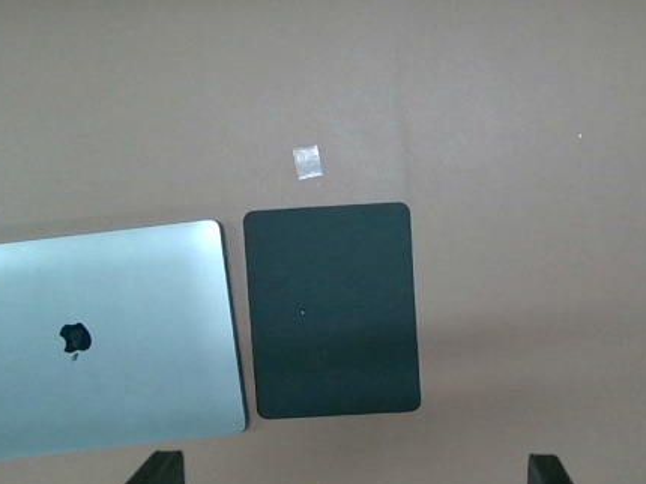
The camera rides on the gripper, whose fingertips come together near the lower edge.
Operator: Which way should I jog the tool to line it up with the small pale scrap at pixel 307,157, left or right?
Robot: That's left.
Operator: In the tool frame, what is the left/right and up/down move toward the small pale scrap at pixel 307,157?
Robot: Shift 2.9 in left and 4.5 in up.
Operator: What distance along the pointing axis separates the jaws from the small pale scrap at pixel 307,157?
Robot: Something like 16.2 in.
